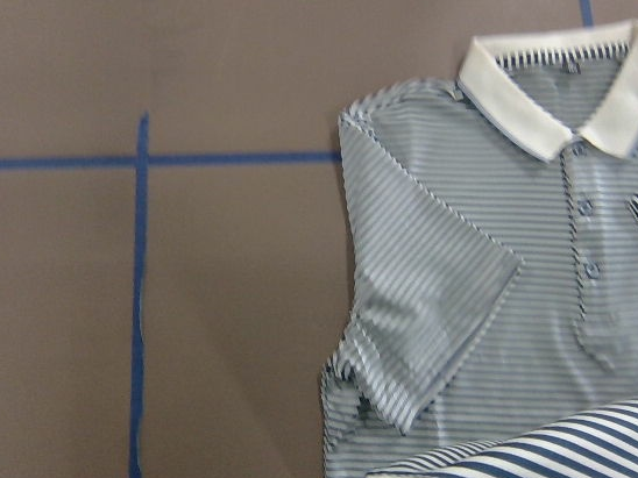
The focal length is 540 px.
need distance point (x=417, y=235) to point (x=295, y=175)
A) 35.1 centimeters B) 24.1 centimeters C) 16.5 centimeters D) 11.3 centimeters
Answer: D)
Report the depth value at point (x=233, y=300).
A) 231.1 centimeters B) 132.6 centimeters C) 43.7 centimeters D) 76.1 centimeters
Answer: C)
What is the depth value of point (x=384, y=229)?
A) 44.4 centimeters B) 27.3 centimeters C) 72.1 centimeters
Answer: A)
Distance from camera to point (x=295, y=175): does it exceed 20 centimeters?
A) No B) Yes
Answer: B)
In this picture, how far from the camera is point (x=417, y=235)?
A) 25.6 centimeters B) 44.2 centimeters
Answer: B)
I want to know how far point (x=199, y=229) is from the camera.
A) 31.7 centimeters B) 16.1 centimeters C) 44.4 centimeters D) 22.6 centimeters
Answer: C)
